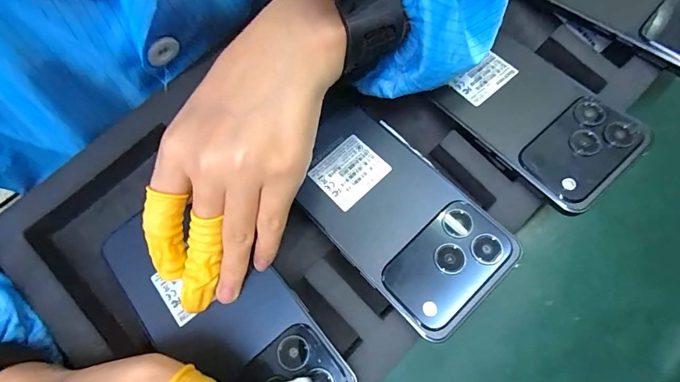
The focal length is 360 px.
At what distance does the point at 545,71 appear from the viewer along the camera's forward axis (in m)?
0.236

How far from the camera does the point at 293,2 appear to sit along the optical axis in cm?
17.2

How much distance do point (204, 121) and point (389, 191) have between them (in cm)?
11.1

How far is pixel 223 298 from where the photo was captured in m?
0.198

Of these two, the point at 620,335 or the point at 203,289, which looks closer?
the point at 203,289

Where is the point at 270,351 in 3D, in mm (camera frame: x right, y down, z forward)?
(-36, 84, 190)

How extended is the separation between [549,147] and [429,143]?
72 millimetres

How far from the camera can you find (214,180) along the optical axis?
165mm

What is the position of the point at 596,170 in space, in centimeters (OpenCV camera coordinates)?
(14.8, -1.2, 20.8)

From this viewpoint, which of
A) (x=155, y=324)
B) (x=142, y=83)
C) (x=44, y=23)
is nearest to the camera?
(x=44, y=23)

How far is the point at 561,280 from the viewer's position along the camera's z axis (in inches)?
9.27

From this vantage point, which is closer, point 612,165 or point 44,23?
point 44,23

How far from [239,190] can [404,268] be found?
0.098 meters

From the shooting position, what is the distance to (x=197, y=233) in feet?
0.605

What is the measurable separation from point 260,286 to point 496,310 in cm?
14.9

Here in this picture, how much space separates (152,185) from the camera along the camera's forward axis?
174 mm

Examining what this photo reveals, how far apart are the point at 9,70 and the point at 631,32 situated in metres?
0.374

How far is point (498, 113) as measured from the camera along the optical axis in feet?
0.758

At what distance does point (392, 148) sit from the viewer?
228mm

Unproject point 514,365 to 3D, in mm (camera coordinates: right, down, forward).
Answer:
(107, 107, 220)

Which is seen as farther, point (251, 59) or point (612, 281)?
point (612, 281)

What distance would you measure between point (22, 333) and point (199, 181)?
136 millimetres

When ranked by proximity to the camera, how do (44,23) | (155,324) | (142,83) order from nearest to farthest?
(44,23), (155,324), (142,83)
